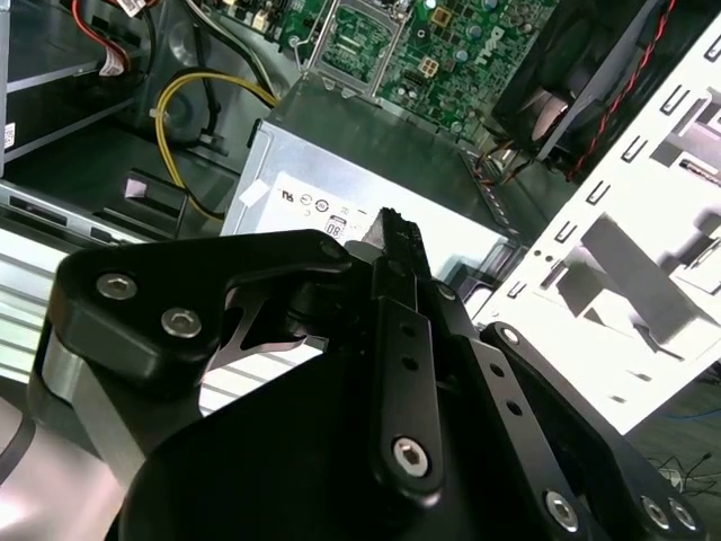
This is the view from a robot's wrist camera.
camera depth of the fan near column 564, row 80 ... 21.5 cm
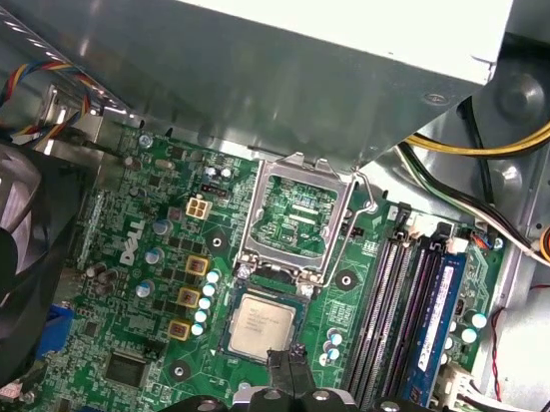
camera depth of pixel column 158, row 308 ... 21.9 cm
